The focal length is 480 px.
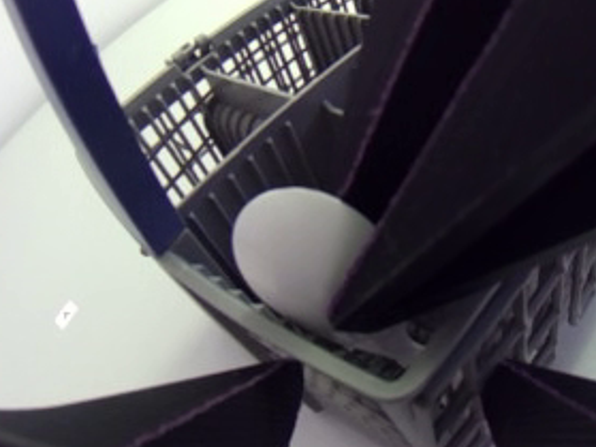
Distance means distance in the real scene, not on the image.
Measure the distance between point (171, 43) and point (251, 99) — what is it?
0.392 meters

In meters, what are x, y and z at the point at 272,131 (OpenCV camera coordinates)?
(-0.009, -0.031, 0.164)

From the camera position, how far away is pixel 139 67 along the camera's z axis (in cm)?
51.0

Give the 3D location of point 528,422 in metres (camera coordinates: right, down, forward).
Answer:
(0.038, 0.034, 0.071)

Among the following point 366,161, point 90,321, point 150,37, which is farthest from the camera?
point 150,37

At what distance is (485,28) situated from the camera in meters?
0.061

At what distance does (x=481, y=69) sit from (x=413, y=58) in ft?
0.048

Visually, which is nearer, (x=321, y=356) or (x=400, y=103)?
(x=400, y=103)

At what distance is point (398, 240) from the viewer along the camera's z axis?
6.0cm

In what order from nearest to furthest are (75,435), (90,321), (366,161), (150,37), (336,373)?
(75,435)
(366,161)
(336,373)
(90,321)
(150,37)

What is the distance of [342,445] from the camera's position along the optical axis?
0.592ft

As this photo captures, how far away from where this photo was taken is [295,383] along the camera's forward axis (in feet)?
0.344

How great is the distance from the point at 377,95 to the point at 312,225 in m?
0.025

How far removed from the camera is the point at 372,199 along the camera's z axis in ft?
0.250

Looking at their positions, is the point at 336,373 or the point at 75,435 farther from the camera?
the point at 336,373

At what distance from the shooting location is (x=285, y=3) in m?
0.221

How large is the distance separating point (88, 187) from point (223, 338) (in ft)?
0.720

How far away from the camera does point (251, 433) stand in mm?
78

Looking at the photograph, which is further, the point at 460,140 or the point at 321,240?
the point at 321,240

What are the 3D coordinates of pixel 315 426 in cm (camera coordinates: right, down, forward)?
(0.5, 8.4, 19.0)

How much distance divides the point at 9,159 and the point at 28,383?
1.121 feet

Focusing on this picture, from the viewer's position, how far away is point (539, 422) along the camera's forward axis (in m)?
0.066

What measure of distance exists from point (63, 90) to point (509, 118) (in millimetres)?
79
